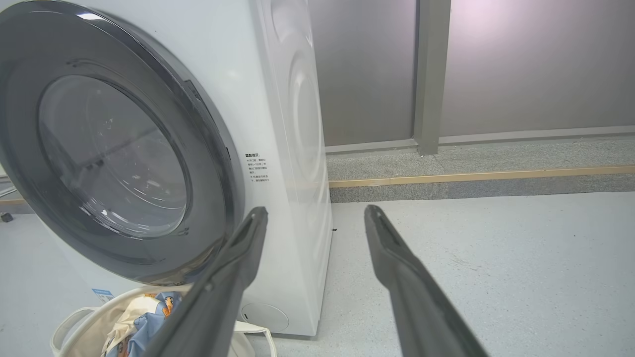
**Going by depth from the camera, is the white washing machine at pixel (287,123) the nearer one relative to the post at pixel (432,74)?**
Yes

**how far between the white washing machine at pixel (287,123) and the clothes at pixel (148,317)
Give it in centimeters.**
44.3 cm

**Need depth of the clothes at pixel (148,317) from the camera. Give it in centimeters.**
44.9 cm, roughly.

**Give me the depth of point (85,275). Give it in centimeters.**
About 61.7 cm from the camera.

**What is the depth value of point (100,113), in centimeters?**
Roughly 42.9 cm.

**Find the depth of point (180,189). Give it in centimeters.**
It's 47.3 cm away.

